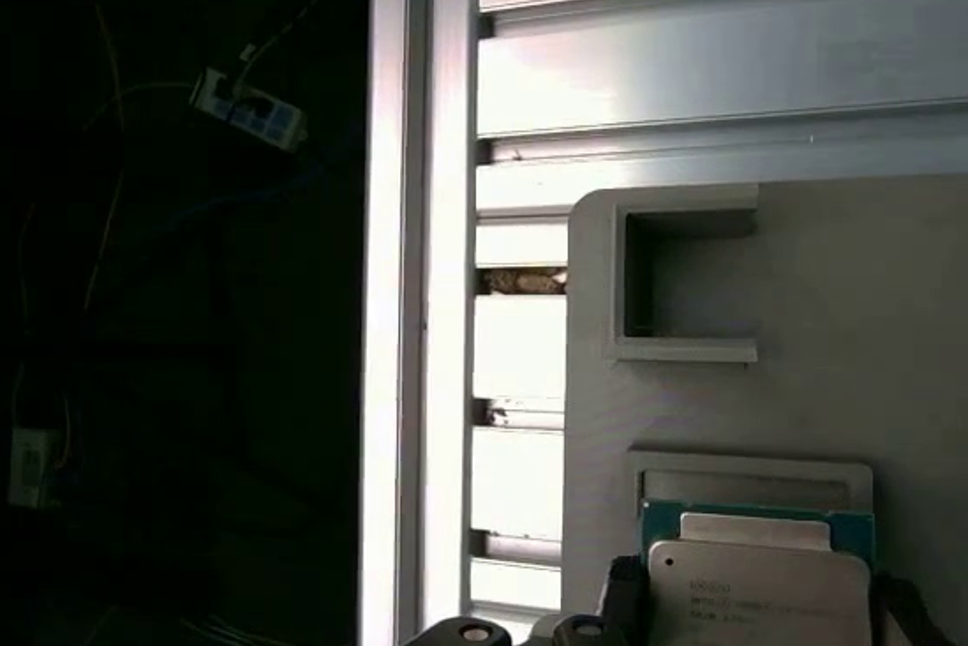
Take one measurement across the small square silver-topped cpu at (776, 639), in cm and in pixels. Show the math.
Physical span ≈ 4.0 cm
Endpoints: (651, 639), (870, 639)
Span in the image = 870 − 651 = 219 px
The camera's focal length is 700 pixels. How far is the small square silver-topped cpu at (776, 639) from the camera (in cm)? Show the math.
Distance from the camera = focal length × physical span ÷ span in the image = 700 × 4.0 ÷ 219 = 12.8 cm
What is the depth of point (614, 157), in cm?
21.0
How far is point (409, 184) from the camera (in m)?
0.235
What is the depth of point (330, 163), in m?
1.272
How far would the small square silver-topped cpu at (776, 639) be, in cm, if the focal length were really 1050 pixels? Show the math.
Distance from the camera = focal length × physical span ÷ span in the image = 1050 × 4.0 ÷ 219 = 19.2 cm
